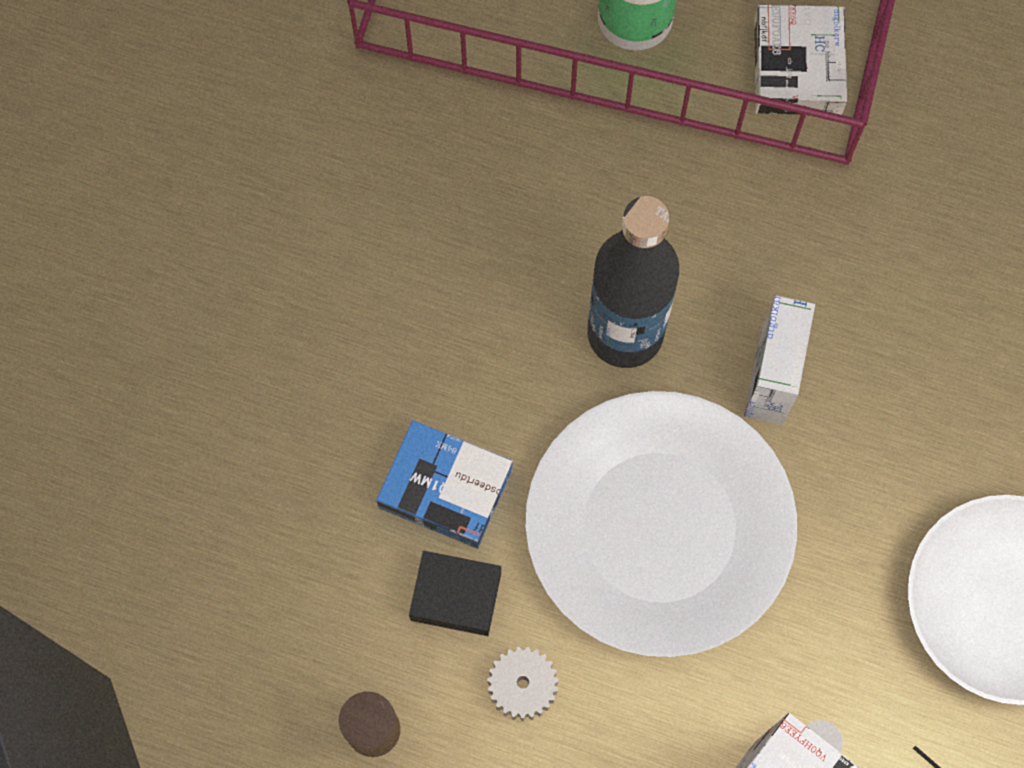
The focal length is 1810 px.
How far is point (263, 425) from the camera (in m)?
1.39
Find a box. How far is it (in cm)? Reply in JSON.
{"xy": [779, 360], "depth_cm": 131.5}
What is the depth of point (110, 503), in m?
1.37
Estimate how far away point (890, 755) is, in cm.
131.1
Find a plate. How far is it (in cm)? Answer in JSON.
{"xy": [661, 524], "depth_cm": 135.7}
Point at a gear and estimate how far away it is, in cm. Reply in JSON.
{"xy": [516, 672], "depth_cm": 130.9}
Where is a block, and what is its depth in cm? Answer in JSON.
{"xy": [455, 593], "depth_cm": 132.0}
